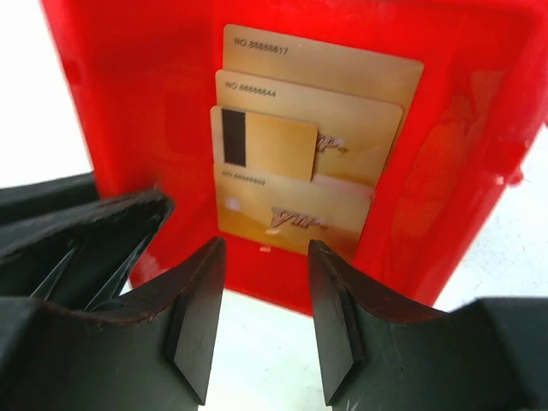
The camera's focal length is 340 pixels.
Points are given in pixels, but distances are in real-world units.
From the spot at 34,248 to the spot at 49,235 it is 0.005 m.
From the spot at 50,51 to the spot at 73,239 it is 0.233 m.
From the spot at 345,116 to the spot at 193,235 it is 0.100 m.
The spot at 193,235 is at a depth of 0.184 m.
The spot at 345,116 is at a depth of 0.154 m.
